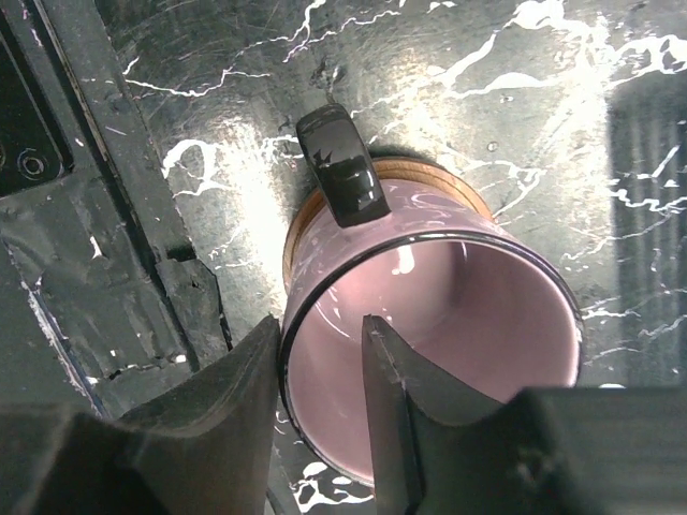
In this image, the pink mug at column 473, row 311 sits on the gripper's right.
The forward offset of the pink mug at column 473, row 311 from the gripper's fingertips along the tool axis is 3.2 cm.
